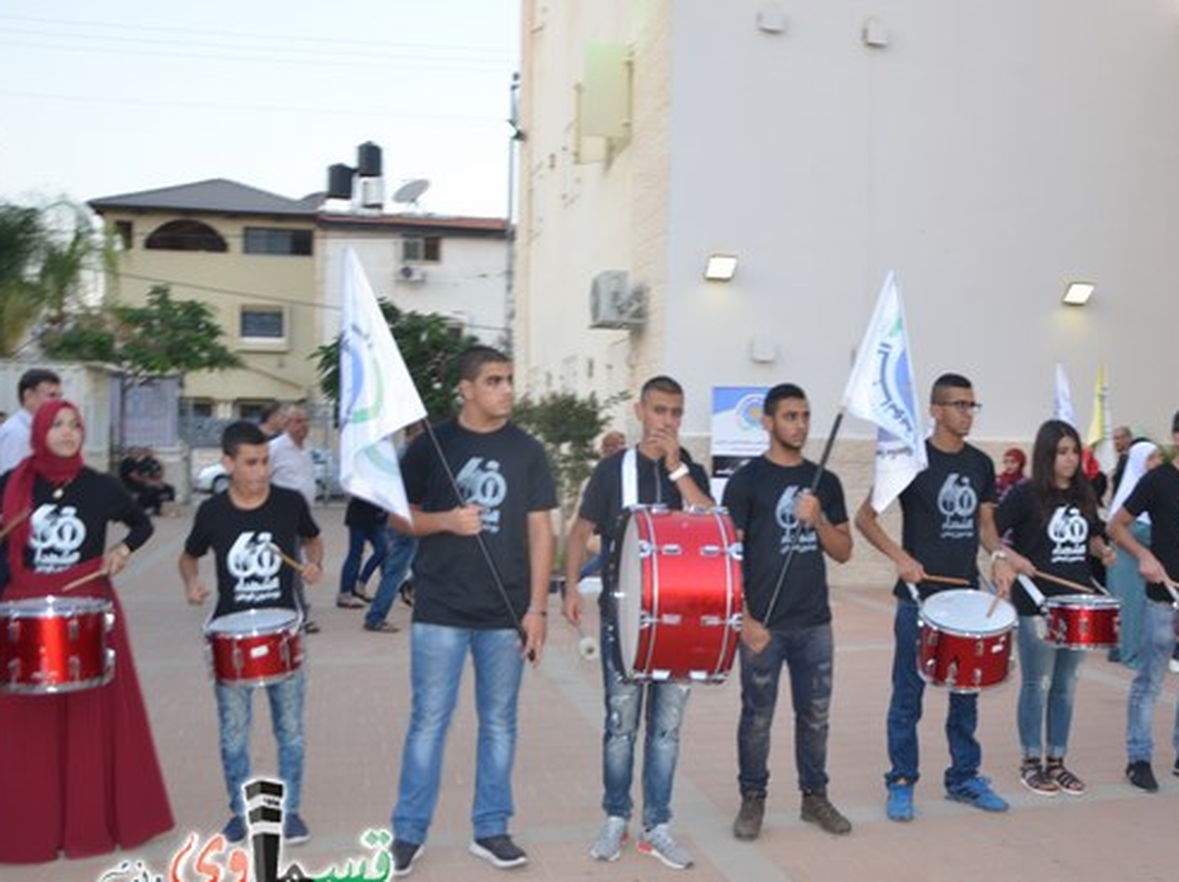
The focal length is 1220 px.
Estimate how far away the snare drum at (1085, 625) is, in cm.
618.8
